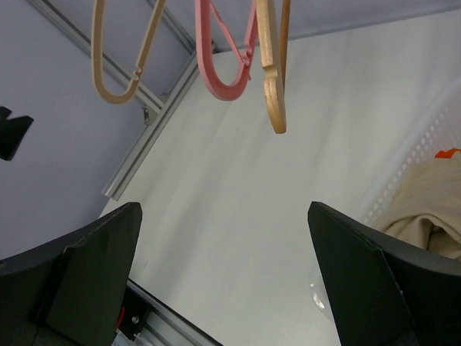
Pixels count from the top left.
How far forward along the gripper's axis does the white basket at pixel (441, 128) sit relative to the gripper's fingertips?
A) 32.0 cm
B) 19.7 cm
B
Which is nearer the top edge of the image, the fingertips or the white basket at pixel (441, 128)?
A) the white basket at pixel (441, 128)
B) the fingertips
A
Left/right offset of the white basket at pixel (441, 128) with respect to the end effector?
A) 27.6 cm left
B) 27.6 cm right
B
